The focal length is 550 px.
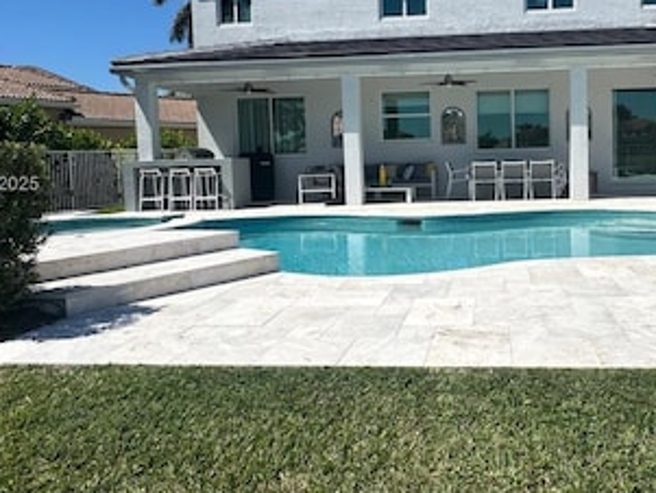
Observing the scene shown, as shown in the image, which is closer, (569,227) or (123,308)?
(123,308)

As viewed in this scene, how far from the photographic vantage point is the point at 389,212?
11.8 metres

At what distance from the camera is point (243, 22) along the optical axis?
17511mm

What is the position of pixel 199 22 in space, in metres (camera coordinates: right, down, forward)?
(-3.78, -7.05, 17.84)

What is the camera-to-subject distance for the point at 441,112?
1516 cm

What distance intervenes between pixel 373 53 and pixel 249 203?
555cm

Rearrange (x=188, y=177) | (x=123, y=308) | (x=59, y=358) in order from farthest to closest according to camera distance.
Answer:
(x=188, y=177)
(x=123, y=308)
(x=59, y=358)

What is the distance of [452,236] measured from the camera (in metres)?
10.3

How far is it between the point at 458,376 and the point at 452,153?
41.2ft

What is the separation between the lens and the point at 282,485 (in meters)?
2.64

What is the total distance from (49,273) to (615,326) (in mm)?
5499

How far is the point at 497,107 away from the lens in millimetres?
14613

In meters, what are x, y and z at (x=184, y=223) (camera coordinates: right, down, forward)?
(-2.50, -0.52, 11.24)

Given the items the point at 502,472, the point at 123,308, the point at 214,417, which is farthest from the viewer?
the point at 123,308

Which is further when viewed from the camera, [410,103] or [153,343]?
[410,103]

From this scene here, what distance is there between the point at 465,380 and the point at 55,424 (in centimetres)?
223

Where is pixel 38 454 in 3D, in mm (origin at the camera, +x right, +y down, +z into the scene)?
(-1319, 967, 3202)

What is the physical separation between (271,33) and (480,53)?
777 centimetres

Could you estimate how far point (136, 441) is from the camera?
3174 millimetres

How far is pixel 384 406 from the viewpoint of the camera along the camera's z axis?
3.15 meters

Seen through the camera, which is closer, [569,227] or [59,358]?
[59,358]

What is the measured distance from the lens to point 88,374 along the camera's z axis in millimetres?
4164

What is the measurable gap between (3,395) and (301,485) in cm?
221
